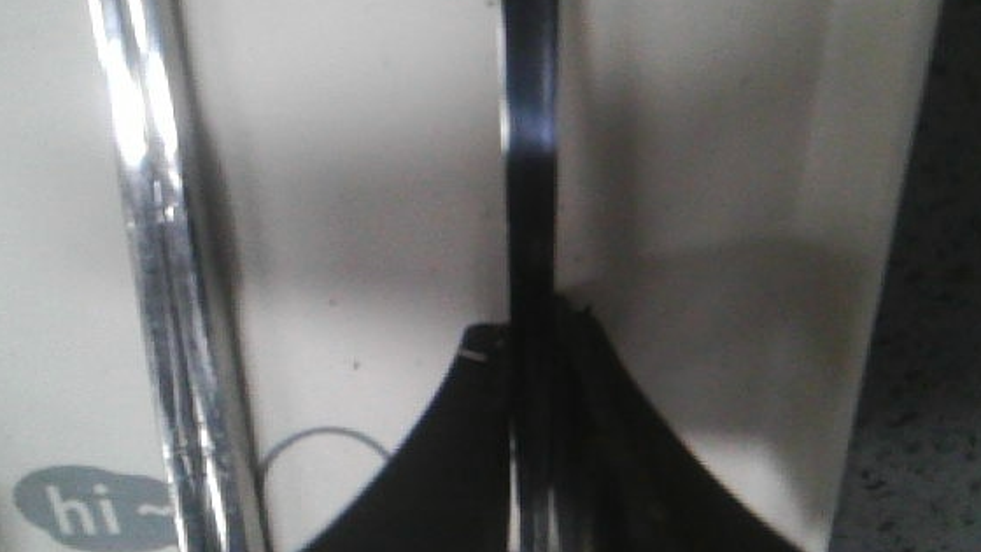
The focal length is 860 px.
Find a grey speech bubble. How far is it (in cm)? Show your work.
Position in the image: (93, 512)
Edge pixels: (14, 497), (173, 521)
Size in the image = sqrt((173 - 14)**2 + (521 - 497)**2) = 161 px
Physical size ~ 2.8 cm
Distance = focal length * physical size / size in the image = 860 * 2.8 / 161 = 15.0 cm
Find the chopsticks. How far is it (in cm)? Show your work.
Position in the image: (149, 209)
Edge pixels: (119, 177), (199, 164)
Size in the image = sqrt((199 - 119)**2 + (177 - 164)**2) = 81 px
Physical size ~ 1.2 cm
Distance = focal length * physical size / size in the image = 860 * 1.2 / 81 = 12.7 cm
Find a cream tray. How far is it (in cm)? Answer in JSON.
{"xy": [352, 16], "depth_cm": 11.4}
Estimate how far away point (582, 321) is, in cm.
12.2
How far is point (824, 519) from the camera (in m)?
0.135
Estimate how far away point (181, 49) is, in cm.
11.7
